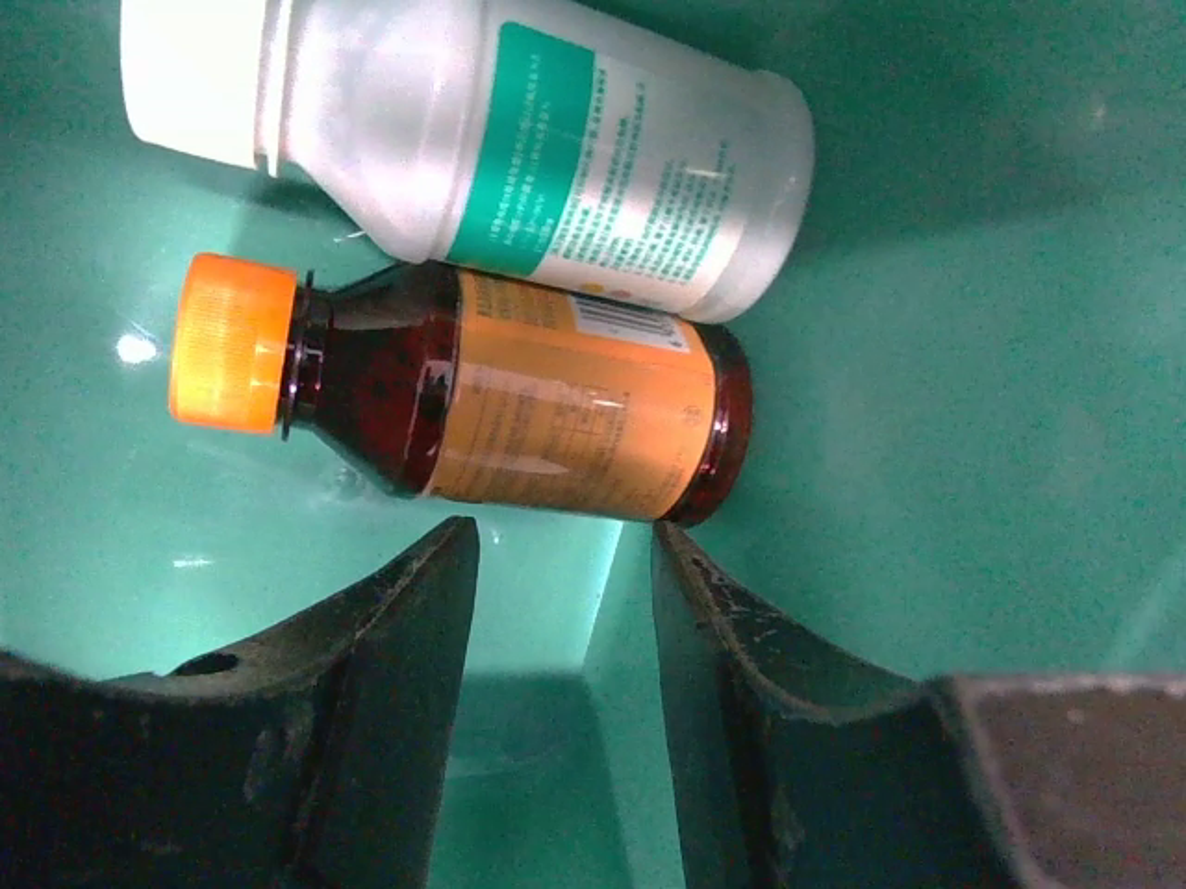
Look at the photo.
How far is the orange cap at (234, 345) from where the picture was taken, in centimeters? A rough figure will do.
11 centimeters
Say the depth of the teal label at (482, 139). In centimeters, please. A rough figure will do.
10 centimeters
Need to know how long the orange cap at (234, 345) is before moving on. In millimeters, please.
26 millimeters
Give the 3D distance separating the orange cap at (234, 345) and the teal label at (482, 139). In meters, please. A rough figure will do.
0.05 meters
